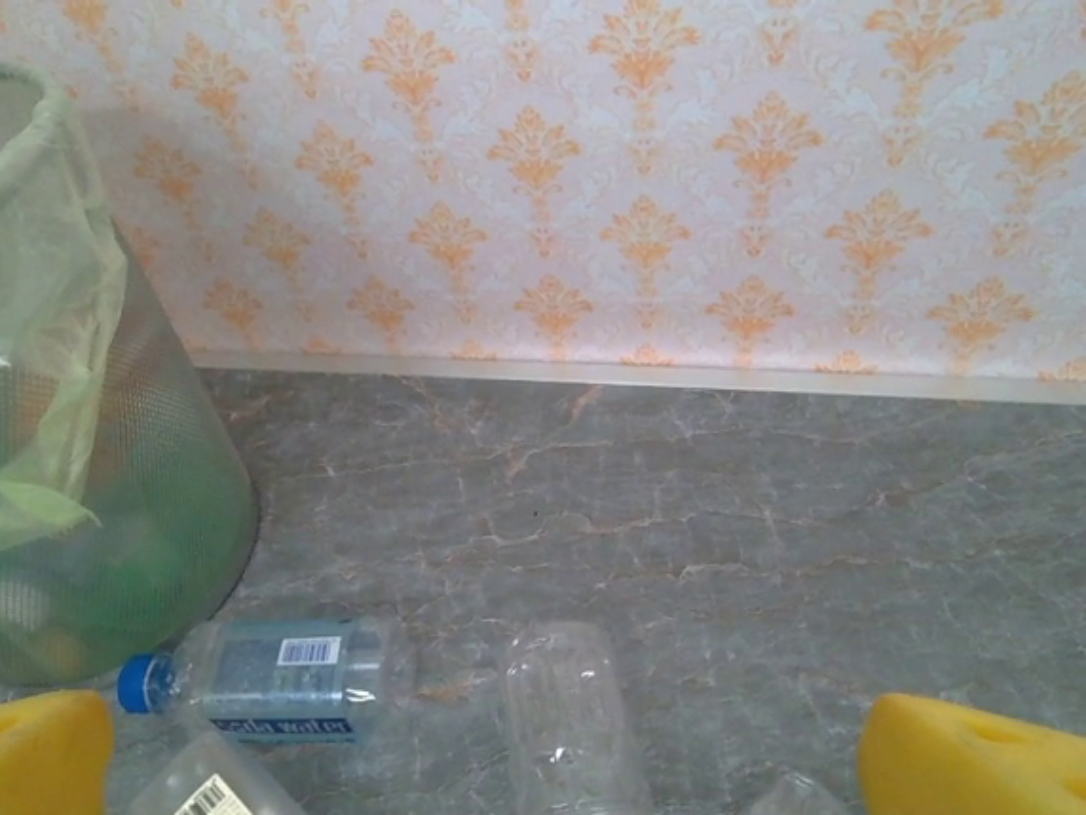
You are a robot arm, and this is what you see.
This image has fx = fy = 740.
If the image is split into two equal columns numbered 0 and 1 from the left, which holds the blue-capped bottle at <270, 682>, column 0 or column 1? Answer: column 0
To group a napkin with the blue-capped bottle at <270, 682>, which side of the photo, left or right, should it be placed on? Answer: left
